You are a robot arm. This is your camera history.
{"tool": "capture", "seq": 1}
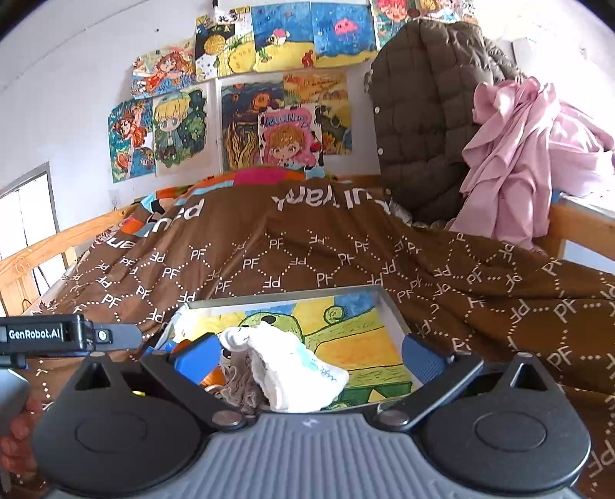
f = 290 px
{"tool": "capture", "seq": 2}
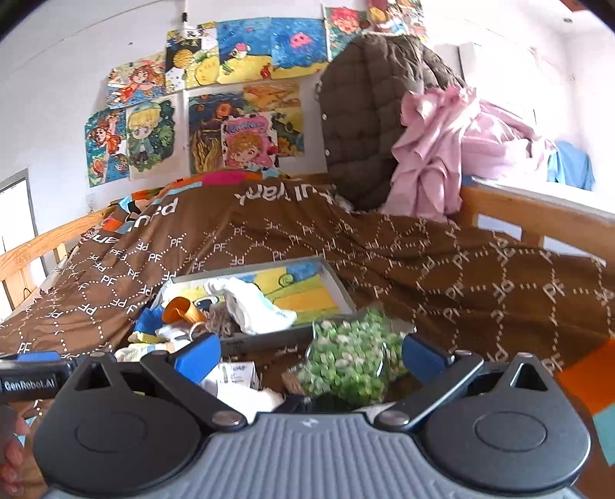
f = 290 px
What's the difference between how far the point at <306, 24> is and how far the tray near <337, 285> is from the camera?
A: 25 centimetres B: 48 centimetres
B
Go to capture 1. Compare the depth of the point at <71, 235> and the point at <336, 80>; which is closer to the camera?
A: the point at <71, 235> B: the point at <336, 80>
A
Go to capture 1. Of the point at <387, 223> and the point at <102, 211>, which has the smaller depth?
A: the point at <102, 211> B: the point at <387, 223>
B
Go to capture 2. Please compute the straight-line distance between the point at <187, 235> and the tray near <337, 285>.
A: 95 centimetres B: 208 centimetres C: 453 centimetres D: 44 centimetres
D
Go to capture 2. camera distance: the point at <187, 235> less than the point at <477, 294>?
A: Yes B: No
B
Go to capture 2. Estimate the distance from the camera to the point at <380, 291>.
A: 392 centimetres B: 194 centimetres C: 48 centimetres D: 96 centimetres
C
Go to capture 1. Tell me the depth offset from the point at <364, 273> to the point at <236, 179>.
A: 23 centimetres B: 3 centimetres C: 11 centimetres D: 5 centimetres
A
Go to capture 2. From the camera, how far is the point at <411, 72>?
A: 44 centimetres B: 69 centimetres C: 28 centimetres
B
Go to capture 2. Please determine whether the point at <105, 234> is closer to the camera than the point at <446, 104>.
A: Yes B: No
B
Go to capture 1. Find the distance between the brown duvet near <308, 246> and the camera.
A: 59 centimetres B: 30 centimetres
A
